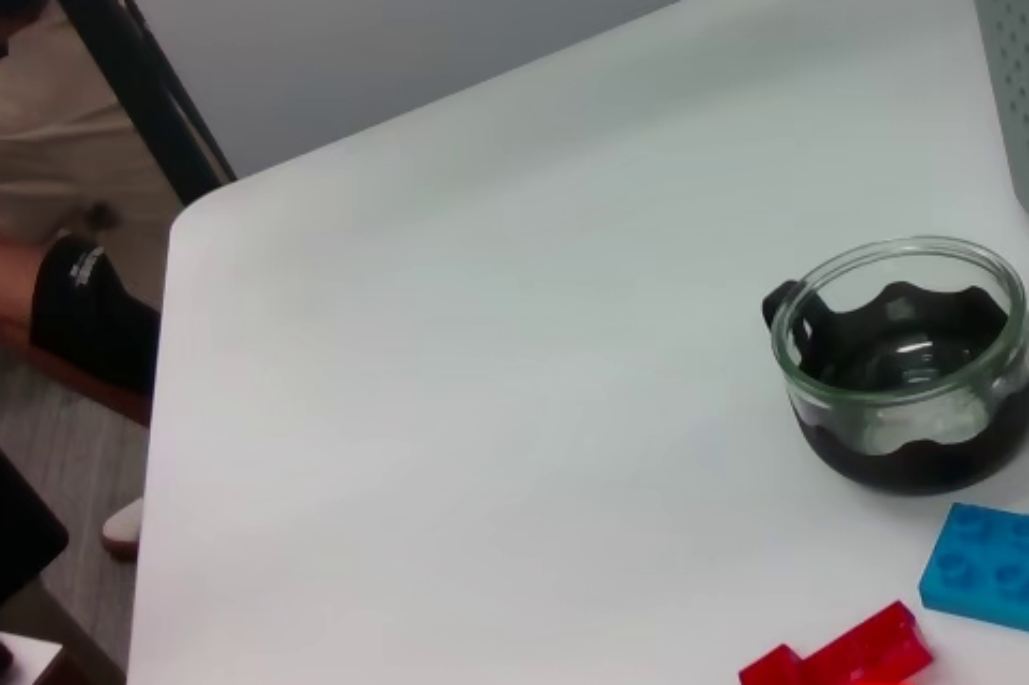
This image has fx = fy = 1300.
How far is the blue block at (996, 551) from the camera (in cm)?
36.6
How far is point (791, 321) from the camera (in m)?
0.403
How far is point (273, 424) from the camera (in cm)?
52.2
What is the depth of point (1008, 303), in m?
0.387
